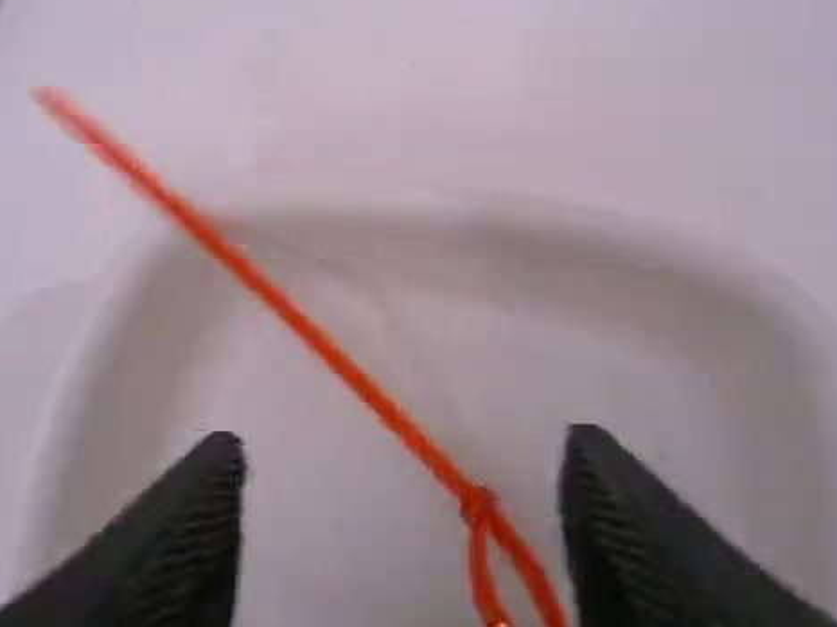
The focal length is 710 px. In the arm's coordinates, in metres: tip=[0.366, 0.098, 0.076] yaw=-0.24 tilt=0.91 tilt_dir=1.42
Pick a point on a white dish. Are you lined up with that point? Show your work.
White dish: at (807, 308)
Going straight down, the gripper lands at: (451, 509)
Error right in the picture ≈ 0.105 m
Error up in the picture ≈ 0.054 m
Picture right, in the arm's axes = (cos(yaw), sin(yaw)) = (cos(-0.24), sin(-0.24)) = (0.971, -0.238)
Picture up, in the arm's axes = (-sin(yaw), cos(yaw)) = (0.238, 0.971)
Move = error right × picture right + error up × picture up = 0.105 × (0.971, -0.238) + 0.054 × (0.238, 0.971) = (0.115, 0.027) m
New position = tip + move = (0.366, 0.098) + (0.115, 0.027) = (0.481, 0.125) m
Length of the move = √(0.115² + 0.027²) = 0.118 m
Lined up (within 0.02 m)? 0.118 ≥ 0.02, so no
